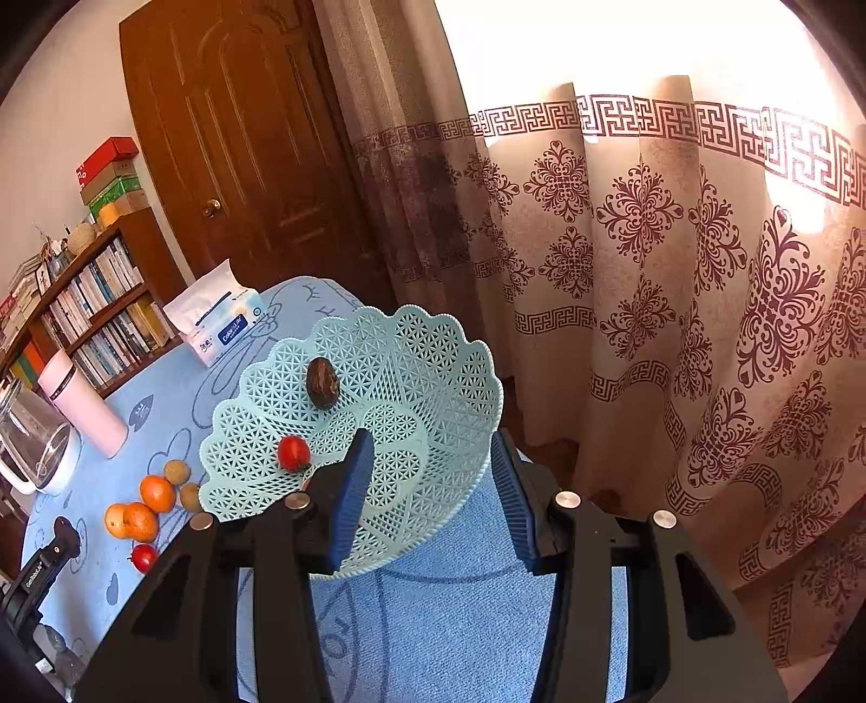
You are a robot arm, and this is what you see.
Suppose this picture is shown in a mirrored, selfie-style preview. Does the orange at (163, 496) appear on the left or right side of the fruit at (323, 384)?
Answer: Right.
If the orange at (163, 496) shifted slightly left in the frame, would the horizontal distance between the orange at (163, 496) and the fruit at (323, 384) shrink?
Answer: No.
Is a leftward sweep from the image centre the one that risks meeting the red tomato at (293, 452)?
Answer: Yes.
